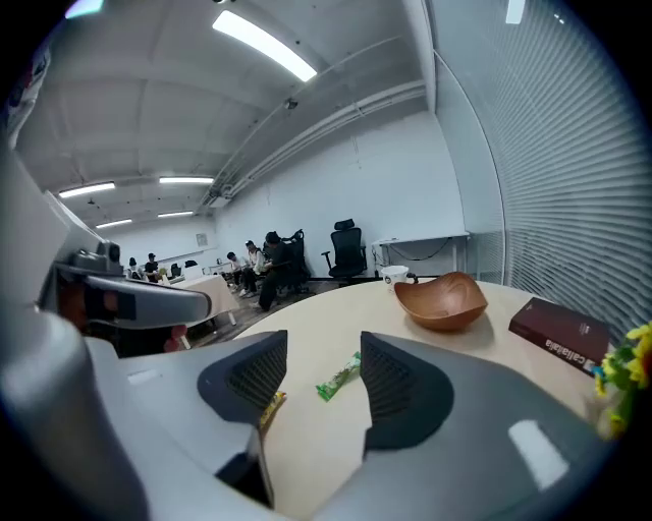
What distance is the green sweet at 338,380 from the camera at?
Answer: 0.23 meters.
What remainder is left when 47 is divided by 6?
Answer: Dividing 47 by 6 leaves a remainder of 5.
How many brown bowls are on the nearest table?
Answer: Just one.
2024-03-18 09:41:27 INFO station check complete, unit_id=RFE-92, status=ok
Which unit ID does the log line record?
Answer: The log line records the unit ID RFE-92.
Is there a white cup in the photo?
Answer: Yes, there is.
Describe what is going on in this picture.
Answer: A gripper with two dark-tipped jaws is held over a pale round table with a green-wrapped snack, a brown bowl, a white cup and a dark red book on it. Yellow flowers are at the right edge. Behind the table is a large white room with office chairs, more tables and several people sitting in the distance.
